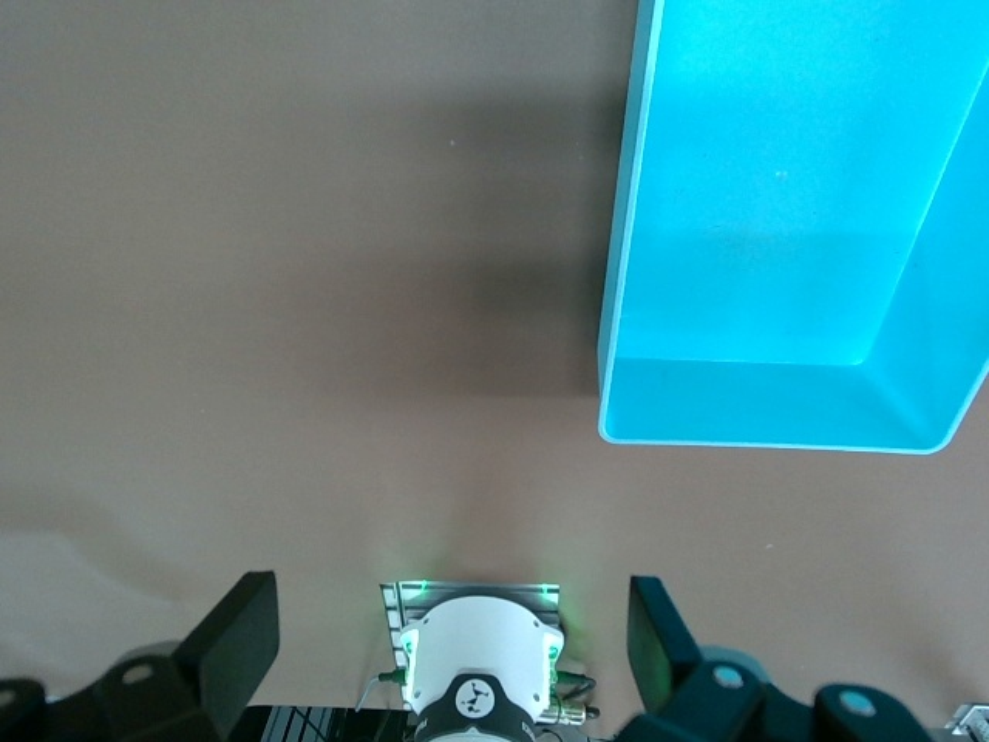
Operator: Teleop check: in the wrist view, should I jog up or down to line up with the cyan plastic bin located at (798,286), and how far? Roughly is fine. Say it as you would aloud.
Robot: ninety-two millimetres up
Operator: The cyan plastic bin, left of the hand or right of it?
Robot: right
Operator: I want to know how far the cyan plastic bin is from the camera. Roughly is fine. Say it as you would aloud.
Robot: four hundred fifty-three millimetres
